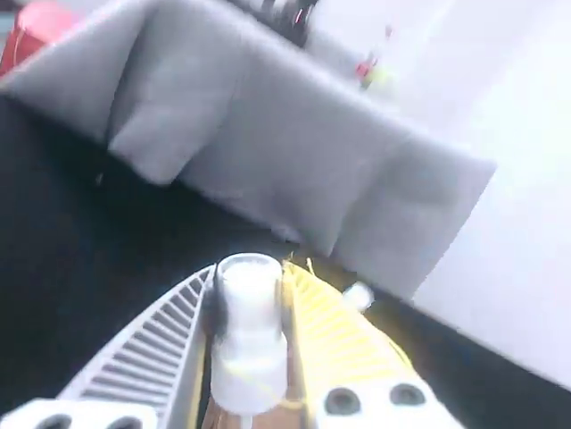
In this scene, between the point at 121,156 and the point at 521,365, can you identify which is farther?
the point at 521,365

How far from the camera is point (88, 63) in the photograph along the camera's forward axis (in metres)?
0.364

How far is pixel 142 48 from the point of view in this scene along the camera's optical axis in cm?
35.8

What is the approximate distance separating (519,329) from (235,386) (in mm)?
870

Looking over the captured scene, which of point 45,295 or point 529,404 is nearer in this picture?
point 45,295

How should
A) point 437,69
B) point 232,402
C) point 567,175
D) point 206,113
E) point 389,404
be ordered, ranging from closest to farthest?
point 389,404
point 232,402
point 206,113
point 567,175
point 437,69

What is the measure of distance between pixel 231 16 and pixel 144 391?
1.038 ft

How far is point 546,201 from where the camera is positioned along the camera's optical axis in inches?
33.74

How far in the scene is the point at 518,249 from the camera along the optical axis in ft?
2.841

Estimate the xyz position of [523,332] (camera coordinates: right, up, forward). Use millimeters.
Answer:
(487, -243, 800)

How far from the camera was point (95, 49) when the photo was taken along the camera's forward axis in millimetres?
357

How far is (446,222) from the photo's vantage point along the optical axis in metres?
0.508

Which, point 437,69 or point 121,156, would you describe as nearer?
point 121,156

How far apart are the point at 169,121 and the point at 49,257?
162 millimetres

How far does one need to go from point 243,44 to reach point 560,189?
80.2cm

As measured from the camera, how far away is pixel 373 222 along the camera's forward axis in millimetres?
494

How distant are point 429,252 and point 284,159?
24.7 centimetres

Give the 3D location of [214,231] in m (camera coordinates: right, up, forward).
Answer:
(-0.072, -0.027, 0.480)

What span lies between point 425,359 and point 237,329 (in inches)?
17.85

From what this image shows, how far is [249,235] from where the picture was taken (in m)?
0.499

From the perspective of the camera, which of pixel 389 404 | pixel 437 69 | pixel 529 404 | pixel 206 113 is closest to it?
pixel 389 404

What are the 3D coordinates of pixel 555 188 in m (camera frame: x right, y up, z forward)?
(0.585, 0.042, 0.850)

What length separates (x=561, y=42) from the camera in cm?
94.8
